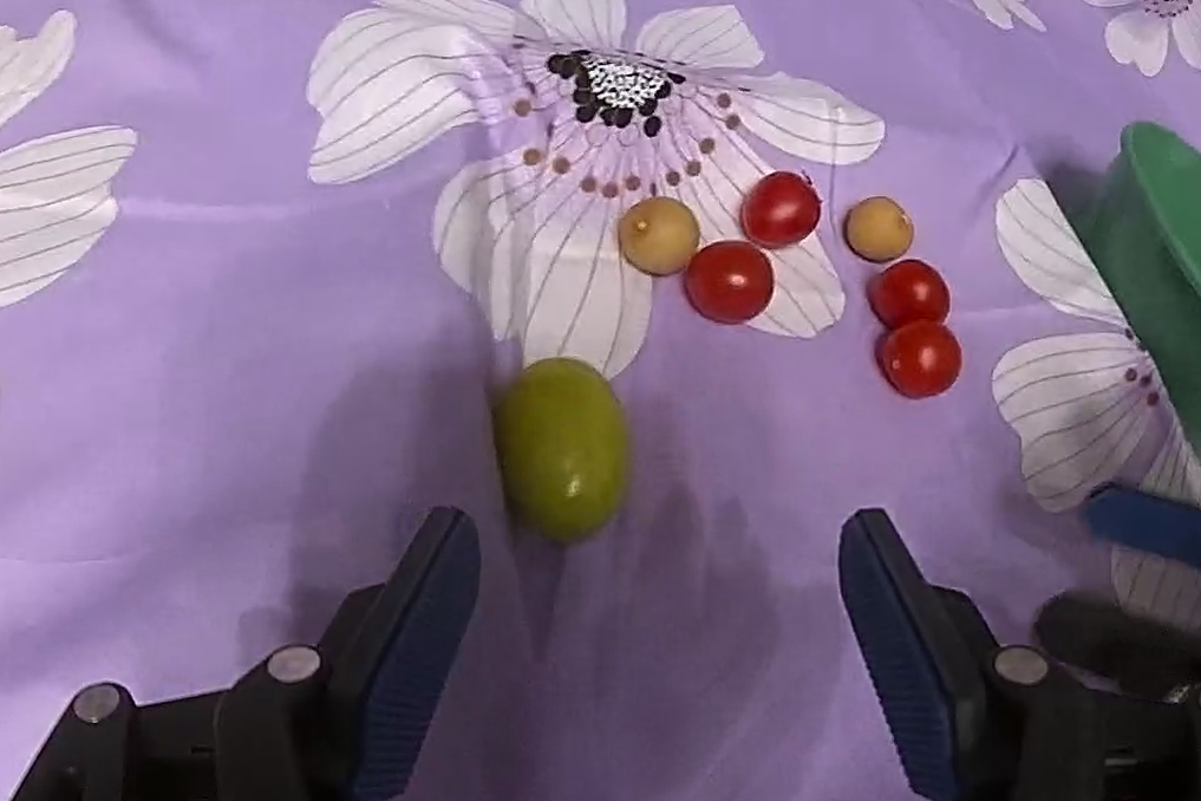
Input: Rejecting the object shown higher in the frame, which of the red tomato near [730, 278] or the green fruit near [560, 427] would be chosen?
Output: the green fruit
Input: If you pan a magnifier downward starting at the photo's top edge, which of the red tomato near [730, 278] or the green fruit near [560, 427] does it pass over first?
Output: the red tomato
